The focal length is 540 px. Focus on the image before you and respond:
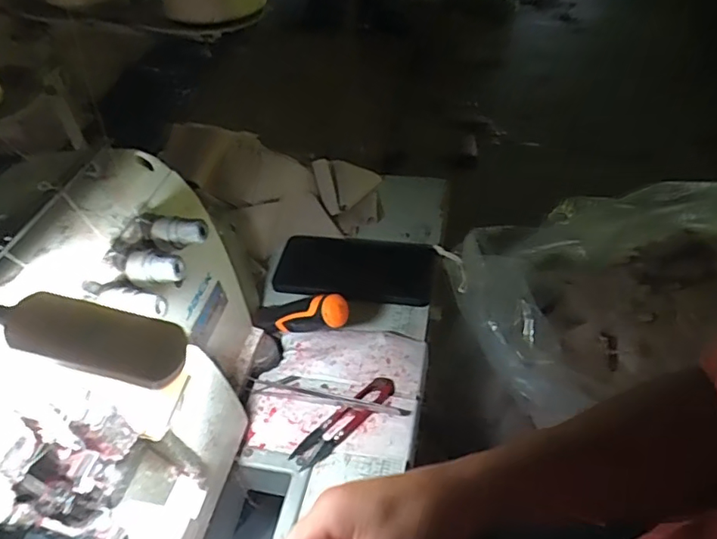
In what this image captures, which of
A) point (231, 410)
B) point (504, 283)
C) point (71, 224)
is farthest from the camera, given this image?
point (504, 283)

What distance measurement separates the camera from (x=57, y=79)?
0.656 meters

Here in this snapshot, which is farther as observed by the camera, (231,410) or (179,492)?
(231,410)

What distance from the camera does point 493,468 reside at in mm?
297

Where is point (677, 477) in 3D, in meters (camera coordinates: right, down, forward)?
(0.171, 0.111, 0.291)

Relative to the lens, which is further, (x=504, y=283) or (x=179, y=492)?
(x=504, y=283)

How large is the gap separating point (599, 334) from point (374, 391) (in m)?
0.218

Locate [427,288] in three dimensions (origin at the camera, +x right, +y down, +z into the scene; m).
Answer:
(0.080, 0.022, 0.627)

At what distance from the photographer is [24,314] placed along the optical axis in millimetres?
240

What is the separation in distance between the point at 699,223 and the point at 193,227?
48.0 cm

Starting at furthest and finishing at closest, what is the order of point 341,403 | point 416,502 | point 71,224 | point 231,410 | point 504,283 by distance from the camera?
point 504,283 → point 341,403 → point 231,410 → point 71,224 → point 416,502

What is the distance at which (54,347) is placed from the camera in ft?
0.773

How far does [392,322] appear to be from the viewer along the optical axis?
0.536 metres

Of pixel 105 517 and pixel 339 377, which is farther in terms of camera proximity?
pixel 339 377

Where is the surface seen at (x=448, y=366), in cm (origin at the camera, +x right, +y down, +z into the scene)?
(10.5, 11.3, 63.8)

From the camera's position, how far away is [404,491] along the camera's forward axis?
286mm

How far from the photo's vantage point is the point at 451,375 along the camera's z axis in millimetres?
638

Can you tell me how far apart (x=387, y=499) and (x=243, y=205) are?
1.214 feet

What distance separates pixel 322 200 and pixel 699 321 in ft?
1.296

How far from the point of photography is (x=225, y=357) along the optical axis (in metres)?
0.465

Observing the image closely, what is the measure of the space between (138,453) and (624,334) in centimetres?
41.1

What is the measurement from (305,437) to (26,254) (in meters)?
0.253

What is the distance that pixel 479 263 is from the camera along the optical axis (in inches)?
22.86
